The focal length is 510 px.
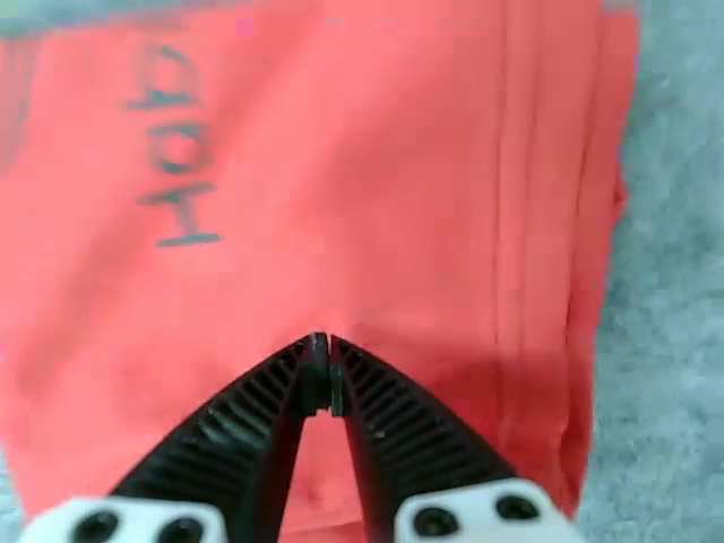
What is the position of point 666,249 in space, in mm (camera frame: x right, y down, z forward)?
(90, -4, 147)

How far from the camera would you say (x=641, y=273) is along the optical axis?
149mm

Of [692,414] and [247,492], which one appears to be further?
[692,414]

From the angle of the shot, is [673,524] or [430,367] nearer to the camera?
[430,367]

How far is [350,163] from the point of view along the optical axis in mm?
130

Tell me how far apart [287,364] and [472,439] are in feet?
0.15

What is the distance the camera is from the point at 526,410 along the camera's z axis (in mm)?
149

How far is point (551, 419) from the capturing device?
0.490 feet

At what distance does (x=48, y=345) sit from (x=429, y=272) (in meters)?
0.11

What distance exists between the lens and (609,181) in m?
0.13

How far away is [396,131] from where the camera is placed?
128mm

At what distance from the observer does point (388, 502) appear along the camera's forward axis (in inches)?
3.11

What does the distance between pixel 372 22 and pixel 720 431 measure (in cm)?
17.0

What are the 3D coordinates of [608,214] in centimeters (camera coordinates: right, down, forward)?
(6.7, -1.3, 13.4)

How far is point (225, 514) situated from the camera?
0.255 feet

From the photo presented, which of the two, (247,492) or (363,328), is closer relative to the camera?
(247,492)

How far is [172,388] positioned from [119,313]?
0.03 m

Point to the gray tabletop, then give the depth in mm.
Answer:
(674, 338), 157 mm
